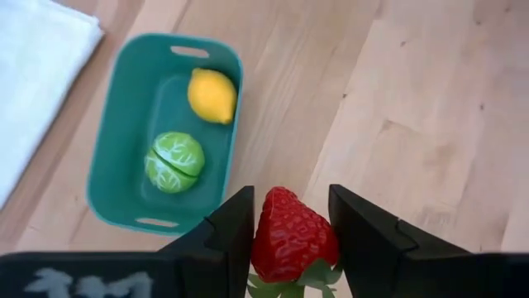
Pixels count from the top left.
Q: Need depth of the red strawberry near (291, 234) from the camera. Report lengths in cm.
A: 8.5 centimetres
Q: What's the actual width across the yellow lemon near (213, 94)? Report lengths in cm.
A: 4.3 centimetres
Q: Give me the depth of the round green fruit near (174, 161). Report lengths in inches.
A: 8.6 inches
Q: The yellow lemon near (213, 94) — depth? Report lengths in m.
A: 0.230 metres
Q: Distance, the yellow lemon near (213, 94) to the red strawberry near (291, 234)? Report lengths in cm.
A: 17.1 centimetres
